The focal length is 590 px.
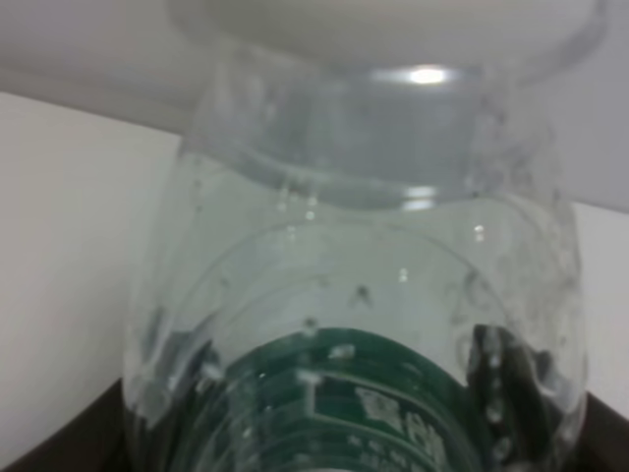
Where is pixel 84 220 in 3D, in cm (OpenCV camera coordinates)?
(-9.6, -0.8, 25.1)

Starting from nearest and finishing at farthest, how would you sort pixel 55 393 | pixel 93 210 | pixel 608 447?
pixel 608 447 < pixel 55 393 < pixel 93 210

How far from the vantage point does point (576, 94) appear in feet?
0.88

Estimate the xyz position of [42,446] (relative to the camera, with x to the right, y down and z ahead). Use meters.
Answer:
(-0.035, 0.027, 0.079)

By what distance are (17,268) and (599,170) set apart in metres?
0.27

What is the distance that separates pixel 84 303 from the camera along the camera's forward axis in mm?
217

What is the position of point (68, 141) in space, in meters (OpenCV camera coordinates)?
(-0.119, -0.048, 0.292)

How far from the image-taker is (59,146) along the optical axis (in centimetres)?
28.9

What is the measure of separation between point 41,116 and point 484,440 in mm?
277

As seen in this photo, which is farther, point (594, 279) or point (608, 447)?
point (594, 279)

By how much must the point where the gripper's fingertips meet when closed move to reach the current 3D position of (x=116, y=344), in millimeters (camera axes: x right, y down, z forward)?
(-72, 5, 85)

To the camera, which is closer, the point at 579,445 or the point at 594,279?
the point at 579,445

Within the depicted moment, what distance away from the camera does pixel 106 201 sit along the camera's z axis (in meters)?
0.26

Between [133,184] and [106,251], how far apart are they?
0.151ft

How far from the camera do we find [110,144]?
294 mm

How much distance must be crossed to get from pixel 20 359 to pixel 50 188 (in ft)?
0.31

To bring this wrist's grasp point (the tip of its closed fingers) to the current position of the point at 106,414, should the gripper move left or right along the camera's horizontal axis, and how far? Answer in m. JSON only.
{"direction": "left", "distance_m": 0.035}

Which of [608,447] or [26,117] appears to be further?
[26,117]

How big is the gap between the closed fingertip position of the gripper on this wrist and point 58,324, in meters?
0.13

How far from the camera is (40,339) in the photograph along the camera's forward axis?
0.20 m

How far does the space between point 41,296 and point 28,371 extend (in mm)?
34

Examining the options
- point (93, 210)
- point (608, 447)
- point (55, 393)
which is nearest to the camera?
point (608, 447)

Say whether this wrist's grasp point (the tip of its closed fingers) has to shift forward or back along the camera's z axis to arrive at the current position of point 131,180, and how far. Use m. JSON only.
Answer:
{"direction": "forward", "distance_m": 0.156}

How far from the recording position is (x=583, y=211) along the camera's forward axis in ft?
0.99

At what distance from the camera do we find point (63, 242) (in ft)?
0.79

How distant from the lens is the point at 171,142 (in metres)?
0.30
